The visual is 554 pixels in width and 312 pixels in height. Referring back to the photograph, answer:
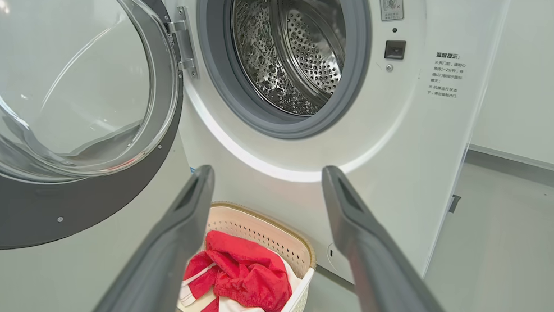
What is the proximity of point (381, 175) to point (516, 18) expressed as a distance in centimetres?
61.1

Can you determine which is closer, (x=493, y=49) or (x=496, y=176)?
(x=493, y=49)

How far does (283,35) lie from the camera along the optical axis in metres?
0.80

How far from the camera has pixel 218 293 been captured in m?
0.49

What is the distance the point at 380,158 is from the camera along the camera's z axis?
15.09 inches

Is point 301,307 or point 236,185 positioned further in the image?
point 236,185

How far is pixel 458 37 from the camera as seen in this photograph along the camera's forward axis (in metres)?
0.28

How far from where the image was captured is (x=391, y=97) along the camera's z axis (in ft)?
1.17

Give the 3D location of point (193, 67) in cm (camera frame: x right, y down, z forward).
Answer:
(-16.7, -17.7, 55.1)

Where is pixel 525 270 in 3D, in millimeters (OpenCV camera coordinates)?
(520, 239, 586)

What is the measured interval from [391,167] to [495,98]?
610mm

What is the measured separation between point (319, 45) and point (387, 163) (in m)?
0.48

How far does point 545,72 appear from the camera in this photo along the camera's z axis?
69.2cm

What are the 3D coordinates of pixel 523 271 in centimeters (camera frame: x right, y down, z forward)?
(51.4, 24.1, 58.4)

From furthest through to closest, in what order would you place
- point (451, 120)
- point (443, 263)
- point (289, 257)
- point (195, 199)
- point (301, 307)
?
point (443, 263), point (289, 257), point (301, 307), point (451, 120), point (195, 199)

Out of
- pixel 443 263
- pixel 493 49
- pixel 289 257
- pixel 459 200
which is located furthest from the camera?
pixel 459 200

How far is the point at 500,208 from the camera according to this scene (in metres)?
0.75

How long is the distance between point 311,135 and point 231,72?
0.22m

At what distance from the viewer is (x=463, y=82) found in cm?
29.6

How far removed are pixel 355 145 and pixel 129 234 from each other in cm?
63.5

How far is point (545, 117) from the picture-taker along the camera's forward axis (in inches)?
28.79

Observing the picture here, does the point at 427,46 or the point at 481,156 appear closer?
the point at 427,46

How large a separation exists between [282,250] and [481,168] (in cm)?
75.9
